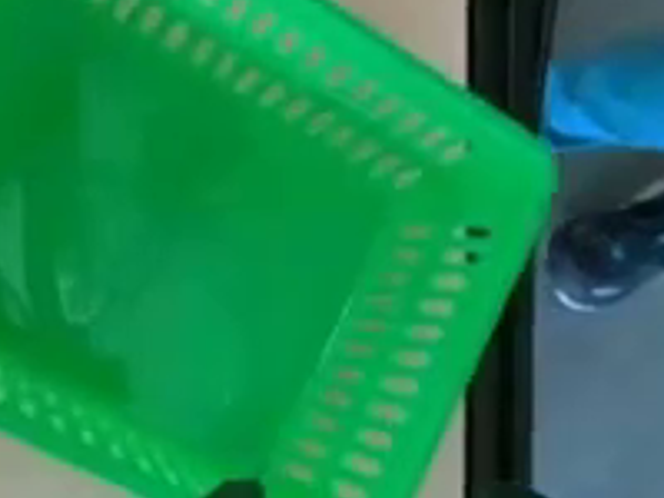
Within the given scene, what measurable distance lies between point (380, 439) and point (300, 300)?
61 millimetres

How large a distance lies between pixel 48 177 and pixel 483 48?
13.9 cm

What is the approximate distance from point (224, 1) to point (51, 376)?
104 mm

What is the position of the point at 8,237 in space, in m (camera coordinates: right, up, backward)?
(-0.083, 0.003, -0.275)

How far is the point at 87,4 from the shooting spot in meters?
0.283

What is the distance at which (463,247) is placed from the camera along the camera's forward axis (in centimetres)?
27.0

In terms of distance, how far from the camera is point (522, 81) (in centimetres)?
34.1

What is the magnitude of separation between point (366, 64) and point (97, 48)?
78 millimetres

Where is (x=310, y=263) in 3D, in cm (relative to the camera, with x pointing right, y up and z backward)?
(-0.6, -0.5, -30.5)

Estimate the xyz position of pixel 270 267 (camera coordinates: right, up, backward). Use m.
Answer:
(-0.017, -0.005, -0.302)

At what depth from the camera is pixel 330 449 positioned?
272mm

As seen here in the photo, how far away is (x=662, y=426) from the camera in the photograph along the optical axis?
1047mm

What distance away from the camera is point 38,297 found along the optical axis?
27.7 cm

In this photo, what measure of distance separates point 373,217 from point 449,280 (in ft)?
0.162

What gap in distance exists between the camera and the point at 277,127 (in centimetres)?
29.8

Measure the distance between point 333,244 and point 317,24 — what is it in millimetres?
77

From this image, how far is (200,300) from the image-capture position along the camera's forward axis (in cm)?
29.6

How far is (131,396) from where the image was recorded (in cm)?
28.6
